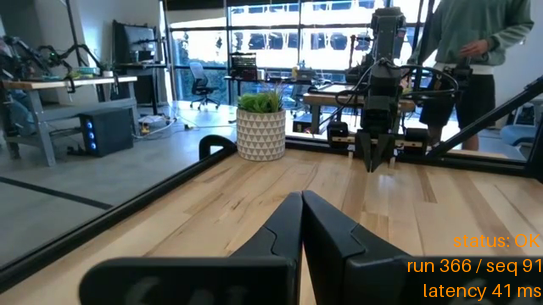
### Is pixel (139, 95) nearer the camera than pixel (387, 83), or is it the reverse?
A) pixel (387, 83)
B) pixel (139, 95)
A

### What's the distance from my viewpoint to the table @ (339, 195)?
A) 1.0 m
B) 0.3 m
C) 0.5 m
C

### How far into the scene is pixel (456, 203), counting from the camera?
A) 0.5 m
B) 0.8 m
A

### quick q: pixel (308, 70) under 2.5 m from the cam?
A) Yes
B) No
B

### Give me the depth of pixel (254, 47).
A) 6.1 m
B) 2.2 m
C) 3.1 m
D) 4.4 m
D

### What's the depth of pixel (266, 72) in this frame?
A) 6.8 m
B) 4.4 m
B

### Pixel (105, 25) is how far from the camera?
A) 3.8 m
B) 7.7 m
A

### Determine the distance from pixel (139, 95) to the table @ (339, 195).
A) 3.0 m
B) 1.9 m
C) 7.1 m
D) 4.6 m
D

